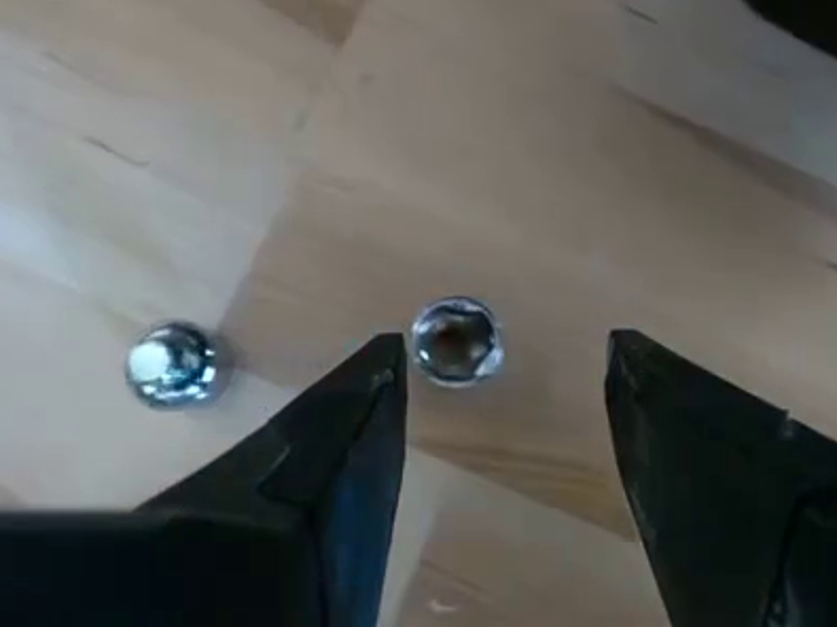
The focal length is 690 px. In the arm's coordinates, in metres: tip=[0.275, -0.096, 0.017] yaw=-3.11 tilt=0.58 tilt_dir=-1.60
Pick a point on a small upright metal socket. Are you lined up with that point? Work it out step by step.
Small upright metal socket: at (454, 339)
Spot straight below the gripper: (498, 364)
Offset right in the image ≈ -0.008 m
Offset up in the image ≈ 0.004 m
Image right, in the arm's axes = (cos(yaw), sin(yaw)) = (cos(-3.11), sin(-3.11)) = (-1.000, -0.032)
Image up, in the arm's axes = (-sin(yaw), cos(yaw)) = (0.032, -1.000)
Move = offset right × image right + offset up × image up = -0.008 × (-1.000, -0.032) + 0.004 × (0.032, -1.000) = (0.008, -0.004) m
New position = tip + move = (0.275, -0.096) + (0.008, -0.004) = (0.283, -0.100) m
Length of the move = √(0.008² + (-0.004)²) = 0.009 m
Lined up (within 0.02 m)? 0.009 < 0.02, so yes
